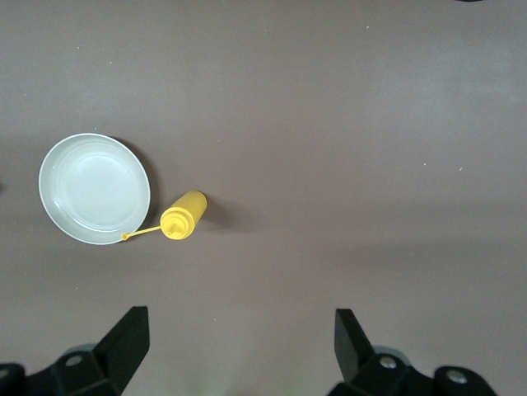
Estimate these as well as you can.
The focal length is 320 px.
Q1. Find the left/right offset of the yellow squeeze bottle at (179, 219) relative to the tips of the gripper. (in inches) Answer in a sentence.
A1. Centering the tool tip on the yellow squeeze bottle at (179, 219) calls for a sideways translation of 4.0 inches left.

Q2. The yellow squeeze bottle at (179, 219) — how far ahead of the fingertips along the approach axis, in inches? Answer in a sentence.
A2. Measured along the approach axis, the fingertips are short of the yellow squeeze bottle at (179, 219) by 10.7 inches.

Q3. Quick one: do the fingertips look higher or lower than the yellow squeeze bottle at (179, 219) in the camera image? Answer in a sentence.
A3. In the camera image, the fingertips appear lower than the yellow squeeze bottle at (179, 219).

